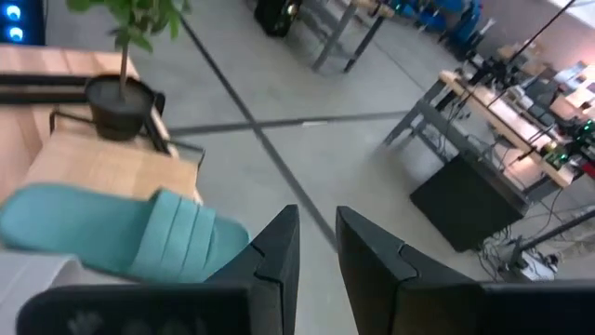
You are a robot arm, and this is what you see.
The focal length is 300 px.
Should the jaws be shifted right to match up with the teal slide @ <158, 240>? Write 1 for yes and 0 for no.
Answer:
0
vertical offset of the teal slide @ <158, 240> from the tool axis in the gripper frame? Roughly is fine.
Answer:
down by 0.13m
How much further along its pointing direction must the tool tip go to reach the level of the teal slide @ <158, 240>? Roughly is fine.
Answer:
0.17m
